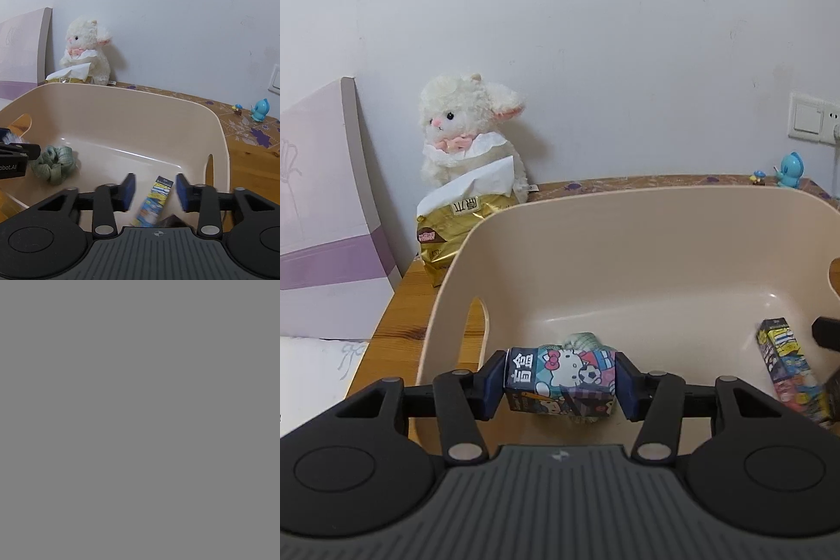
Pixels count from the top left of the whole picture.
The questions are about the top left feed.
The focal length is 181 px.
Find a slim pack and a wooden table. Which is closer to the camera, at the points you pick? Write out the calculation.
Slim pack: pixel (153, 204), depth ≈ 21.7 cm
Wooden table: pixel (267, 167), depth ≈ 32.8 cm
Comparison: 21.7 < 32.8
Closer: slim pack
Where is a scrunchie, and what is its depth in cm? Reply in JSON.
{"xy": [54, 163], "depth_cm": 25.6}
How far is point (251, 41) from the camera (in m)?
0.412
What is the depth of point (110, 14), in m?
0.459
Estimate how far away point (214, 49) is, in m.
0.459
